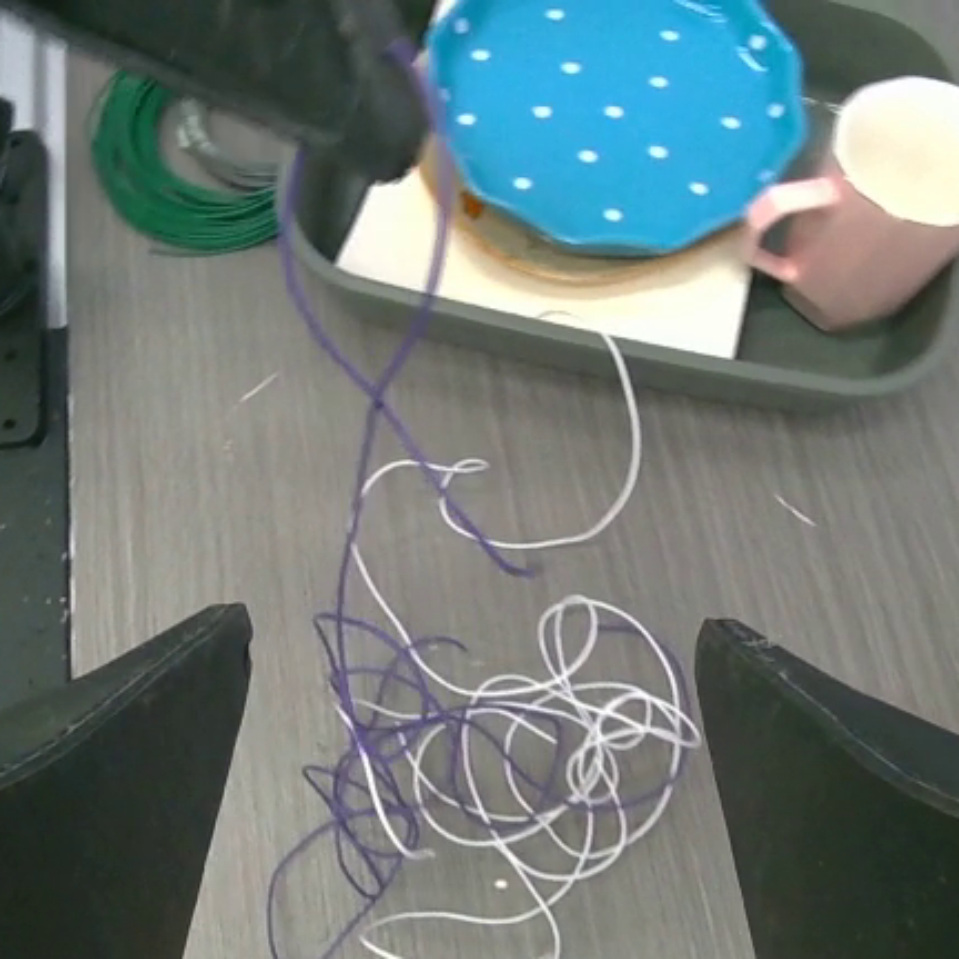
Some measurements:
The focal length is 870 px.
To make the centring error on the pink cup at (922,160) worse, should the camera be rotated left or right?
Left.
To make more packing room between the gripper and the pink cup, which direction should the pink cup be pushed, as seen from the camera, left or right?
Right.
